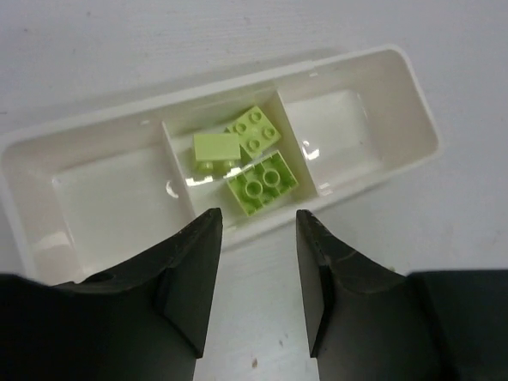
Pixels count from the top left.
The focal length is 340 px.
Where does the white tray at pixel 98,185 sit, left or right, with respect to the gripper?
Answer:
left
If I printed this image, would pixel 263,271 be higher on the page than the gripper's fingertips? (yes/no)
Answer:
no
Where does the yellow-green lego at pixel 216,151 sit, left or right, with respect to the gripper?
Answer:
left
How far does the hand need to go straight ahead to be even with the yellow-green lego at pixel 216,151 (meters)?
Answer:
0.079
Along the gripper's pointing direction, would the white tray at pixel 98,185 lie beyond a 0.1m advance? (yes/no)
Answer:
no
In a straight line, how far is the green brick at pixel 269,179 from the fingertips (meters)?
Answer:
0.104
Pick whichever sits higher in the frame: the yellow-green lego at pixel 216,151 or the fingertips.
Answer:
the yellow-green lego at pixel 216,151
